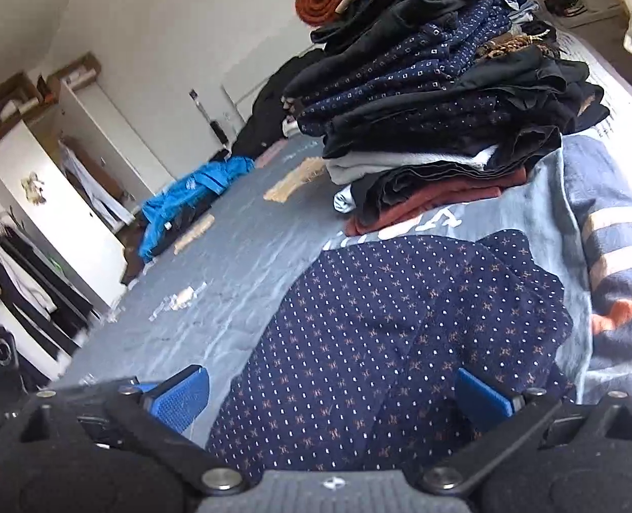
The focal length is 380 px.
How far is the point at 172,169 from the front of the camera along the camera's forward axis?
285.4 centimetres

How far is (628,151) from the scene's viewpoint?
29.6 centimetres

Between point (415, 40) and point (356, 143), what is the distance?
0.489 feet

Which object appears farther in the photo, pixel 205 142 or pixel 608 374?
pixel 205 142

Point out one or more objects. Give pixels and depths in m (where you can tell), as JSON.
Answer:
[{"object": "bed", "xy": [234, 267]}, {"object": "white wardrobe", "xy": [57, 190], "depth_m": 2.154}, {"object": "navy patterned shirt", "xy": [387, 333], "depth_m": 0.228}, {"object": "blue garment", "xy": [189, 202], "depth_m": 1.507}]

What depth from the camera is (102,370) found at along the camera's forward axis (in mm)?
770

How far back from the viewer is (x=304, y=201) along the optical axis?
0.727 meters

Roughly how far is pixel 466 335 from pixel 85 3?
3.192 m

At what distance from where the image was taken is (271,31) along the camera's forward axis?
1.746m

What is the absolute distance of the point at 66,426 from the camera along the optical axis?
0.217ft

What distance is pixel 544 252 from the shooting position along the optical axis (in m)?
0.268

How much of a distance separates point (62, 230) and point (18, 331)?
81.6 cm

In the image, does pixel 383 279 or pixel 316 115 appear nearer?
pixel 383 279

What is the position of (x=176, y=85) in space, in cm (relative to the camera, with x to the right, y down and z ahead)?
(-95.4, -117.2, 226.4)

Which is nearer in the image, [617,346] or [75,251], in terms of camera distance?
[617,346]

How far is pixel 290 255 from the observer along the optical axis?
0.548m

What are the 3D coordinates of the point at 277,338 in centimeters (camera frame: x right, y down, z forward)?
(-2.9, 6.0, 27.3)

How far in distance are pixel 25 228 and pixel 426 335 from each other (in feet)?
9.565
